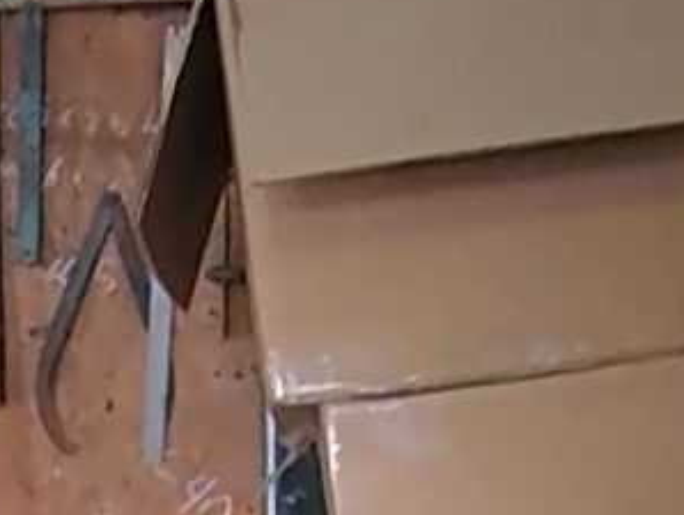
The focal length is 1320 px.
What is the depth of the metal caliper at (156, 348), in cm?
187.7
